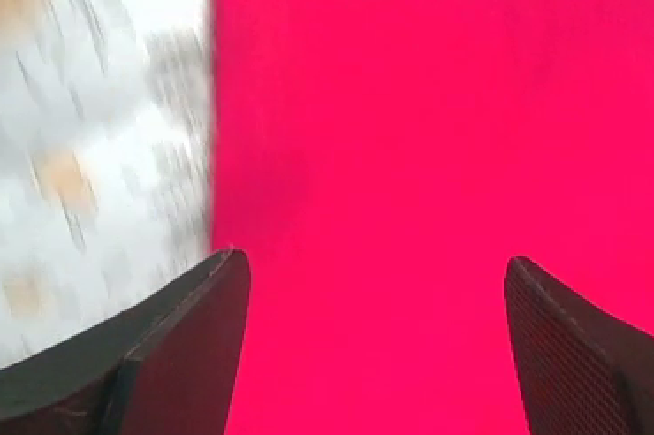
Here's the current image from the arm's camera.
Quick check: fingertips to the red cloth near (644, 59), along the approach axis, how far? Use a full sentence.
Measured along the approach axis, the fingertips are short of the red cloth near (644, 59) by 141 millimetres.

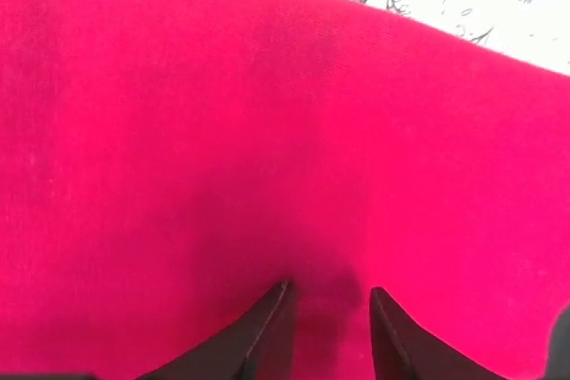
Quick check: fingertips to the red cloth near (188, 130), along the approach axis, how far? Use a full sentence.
Measured along the approach axis, the fingertips are short of the red cloth near (188, 130) by 15 millimetres.

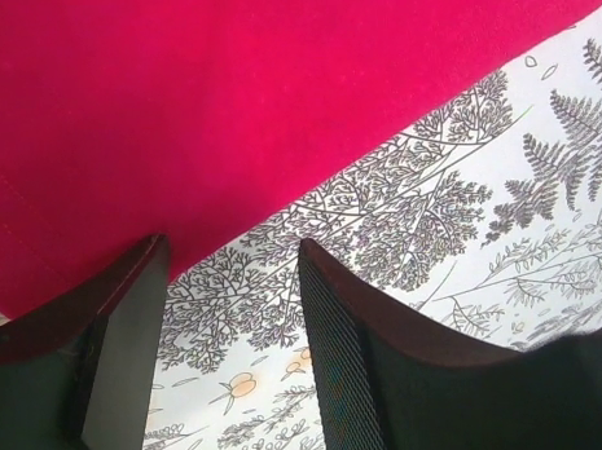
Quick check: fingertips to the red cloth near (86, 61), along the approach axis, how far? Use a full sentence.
Measured along the approach axis, the fingertips are short of the red cloth near (86, 61) by 11 millimetres.

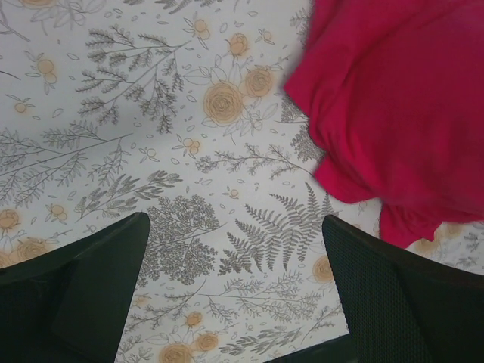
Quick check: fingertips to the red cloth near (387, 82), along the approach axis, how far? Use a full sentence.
Measured along the approach axis, the fingertips are short of the red cloth near (387, 82) by 165 millimetres.

